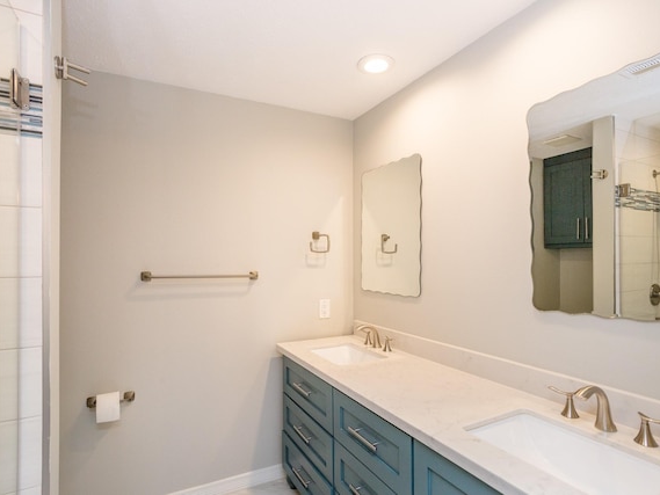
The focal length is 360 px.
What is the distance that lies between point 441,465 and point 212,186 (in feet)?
5.94

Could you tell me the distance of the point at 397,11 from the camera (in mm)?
1455

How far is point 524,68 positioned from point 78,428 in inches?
104

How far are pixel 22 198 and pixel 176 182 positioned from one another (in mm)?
1050

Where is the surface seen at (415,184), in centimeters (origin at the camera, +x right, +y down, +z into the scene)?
(48, -35, 201)

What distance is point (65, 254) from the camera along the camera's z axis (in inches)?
71.7

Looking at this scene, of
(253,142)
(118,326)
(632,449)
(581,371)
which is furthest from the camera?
(253,142)

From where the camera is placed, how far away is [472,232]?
5.48ft

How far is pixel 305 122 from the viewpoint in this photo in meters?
2.45

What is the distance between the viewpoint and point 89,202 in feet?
6.15

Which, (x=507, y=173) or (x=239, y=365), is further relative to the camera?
(x=239, y=365)

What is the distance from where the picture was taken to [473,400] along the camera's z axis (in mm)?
1341

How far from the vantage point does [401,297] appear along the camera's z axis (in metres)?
2.10

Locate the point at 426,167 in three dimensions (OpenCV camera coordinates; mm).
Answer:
(518, -431, 1945)

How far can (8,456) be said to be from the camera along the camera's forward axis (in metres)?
1.02

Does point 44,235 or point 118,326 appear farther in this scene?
point 118,326

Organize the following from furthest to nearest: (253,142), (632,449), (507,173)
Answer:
1. (253,142)
2. (507,173)
3. (632,449)

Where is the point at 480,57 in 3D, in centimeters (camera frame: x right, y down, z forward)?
(68, -85, 162)

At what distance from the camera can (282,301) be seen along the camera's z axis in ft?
7.67

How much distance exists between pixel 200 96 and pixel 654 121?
2.10 metres

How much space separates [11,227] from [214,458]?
1704 millimetres

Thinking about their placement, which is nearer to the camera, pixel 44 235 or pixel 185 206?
pixel 44 235

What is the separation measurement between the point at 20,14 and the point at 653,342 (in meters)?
2.08
